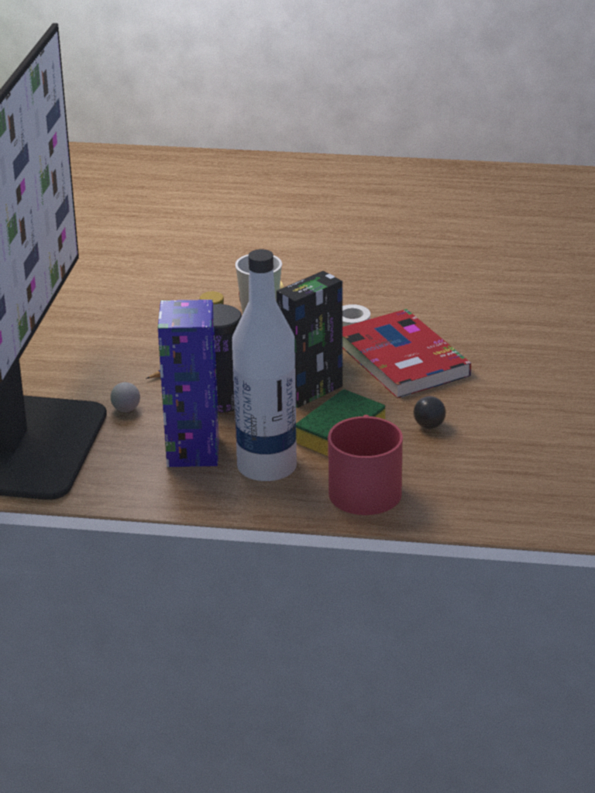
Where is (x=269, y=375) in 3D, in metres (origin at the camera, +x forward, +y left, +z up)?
(2.248, 0.034, 0.025)

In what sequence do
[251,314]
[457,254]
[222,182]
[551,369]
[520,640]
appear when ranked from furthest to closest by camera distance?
[222,182], [457,254], [551,369], [251,314], [520,640]

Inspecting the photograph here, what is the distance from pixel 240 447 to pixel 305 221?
0.703 m

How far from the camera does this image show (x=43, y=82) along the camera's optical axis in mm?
2336

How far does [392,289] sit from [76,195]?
1.969ft

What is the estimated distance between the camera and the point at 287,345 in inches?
88.33

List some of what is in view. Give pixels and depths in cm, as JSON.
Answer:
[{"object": "bottle", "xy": [264, 379], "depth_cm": 225.0}, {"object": "box", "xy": [188, 382], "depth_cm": 229.2}]

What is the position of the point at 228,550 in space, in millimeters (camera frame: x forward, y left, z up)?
(1964, 73, -163)

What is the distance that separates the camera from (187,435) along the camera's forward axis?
233.4cm

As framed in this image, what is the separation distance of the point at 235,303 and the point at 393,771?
0.856 metres

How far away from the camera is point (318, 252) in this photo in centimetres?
284.7

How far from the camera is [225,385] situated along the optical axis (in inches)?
95.94

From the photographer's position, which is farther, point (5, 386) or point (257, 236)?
point (257, 236)

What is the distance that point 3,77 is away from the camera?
3.159 m

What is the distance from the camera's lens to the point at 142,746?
2134mm

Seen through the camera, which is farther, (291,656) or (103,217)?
(103,217)

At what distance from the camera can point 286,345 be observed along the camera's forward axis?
224.2 centimetres

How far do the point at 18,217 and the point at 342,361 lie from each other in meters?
0.489
